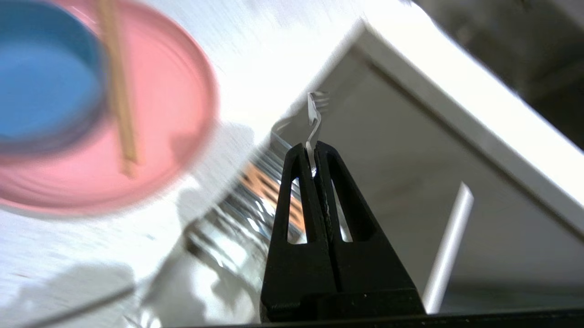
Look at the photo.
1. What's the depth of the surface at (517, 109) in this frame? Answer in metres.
0.421
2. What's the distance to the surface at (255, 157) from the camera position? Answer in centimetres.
27.1
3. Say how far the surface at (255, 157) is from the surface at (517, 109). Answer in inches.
15.5
